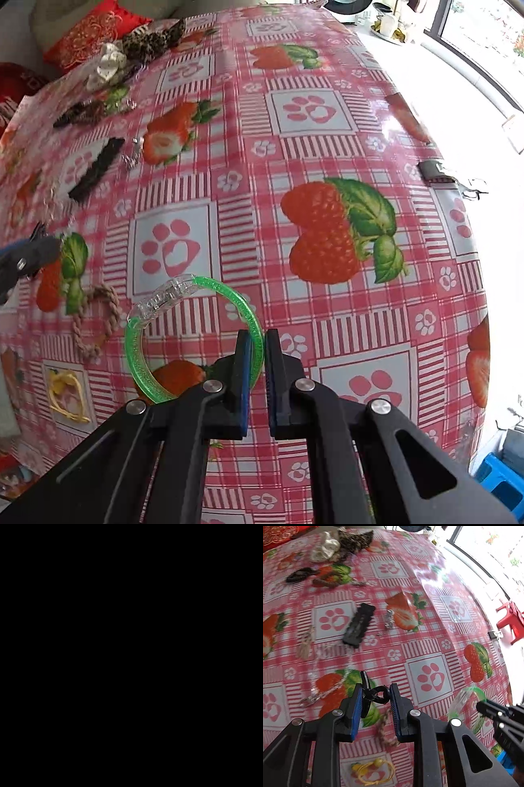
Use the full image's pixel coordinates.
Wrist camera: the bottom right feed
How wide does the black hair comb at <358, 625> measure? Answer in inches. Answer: About 1.1 in across.
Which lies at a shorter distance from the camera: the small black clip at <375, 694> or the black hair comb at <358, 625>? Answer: The small black clip is closest.
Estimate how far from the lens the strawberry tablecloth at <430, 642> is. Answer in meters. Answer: The strawberry tablecloth at <430, 642> sits about 0.209 m away.
